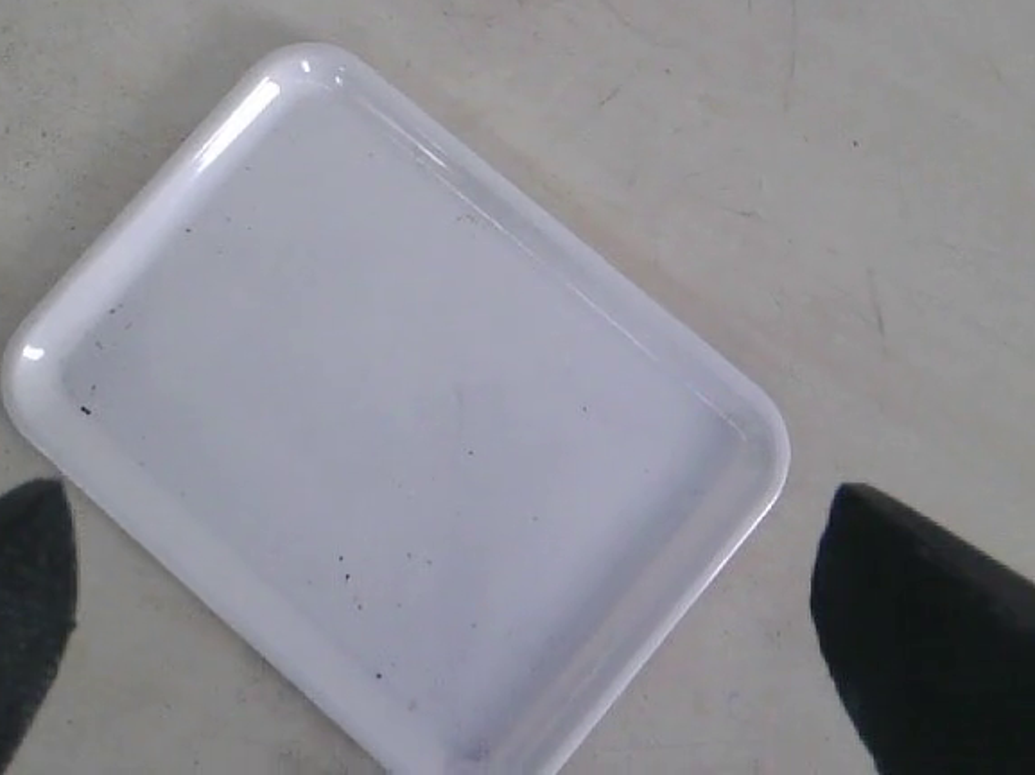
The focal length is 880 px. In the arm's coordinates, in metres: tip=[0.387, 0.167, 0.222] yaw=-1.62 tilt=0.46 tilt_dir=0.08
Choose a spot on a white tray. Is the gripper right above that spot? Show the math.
White tray: pixel (382, 411)
Spot straight below the gripper: (481, 447)
Gap right in the picture ≈ -0.038 m
Gap up in the picture ≈ 0.012 m
Picture right, in the arm's axes = (cos(yaw), sin(yaw)) = (cos(-1.62), sin(-1.62)) = (-0.049, -0.999)
Picture up, in the arm's axes = (-sin(yaw), cos(yaw)) = (0.999, -0.049)
Move = gap right * picture right + gap up * picture up = -0.038 * (-0.049, -0.999) + 0.012 * (0.999, -0.049) = (0.014, 0.037) m
Goal = tip + move = (0.387, 0.167) + (0.014, 0.037) = (0.401, 0.204) m
Distance to move = sqrt(0.014^2 + 0.037^2) = 0.040 m
Lined up (within 0.02 m)? 0.040 >= 0.02, so no
